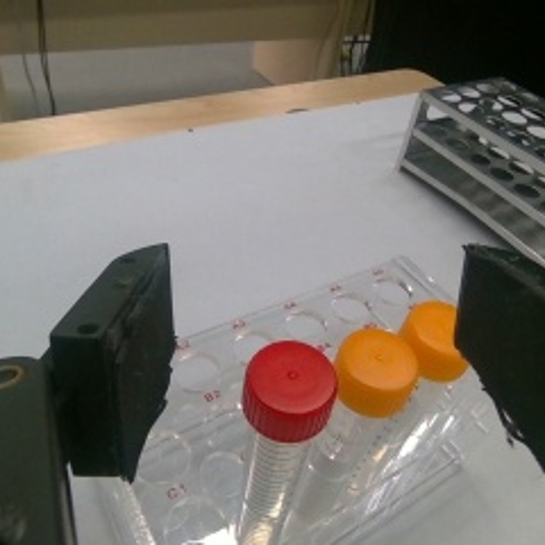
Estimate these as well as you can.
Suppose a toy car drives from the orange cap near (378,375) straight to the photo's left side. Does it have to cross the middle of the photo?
Yes
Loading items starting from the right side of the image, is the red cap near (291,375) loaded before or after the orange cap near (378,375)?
After
